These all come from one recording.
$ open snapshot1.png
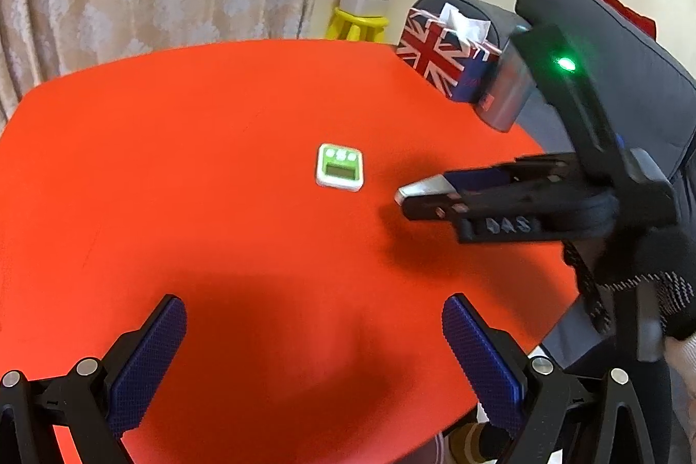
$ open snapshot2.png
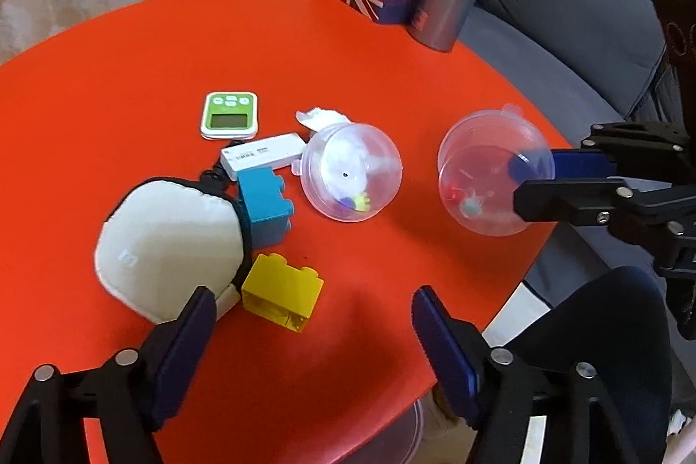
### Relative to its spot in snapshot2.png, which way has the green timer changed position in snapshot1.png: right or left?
Right.

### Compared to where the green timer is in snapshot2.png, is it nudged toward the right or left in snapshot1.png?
Right.

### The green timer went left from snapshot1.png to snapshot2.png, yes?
Yes.

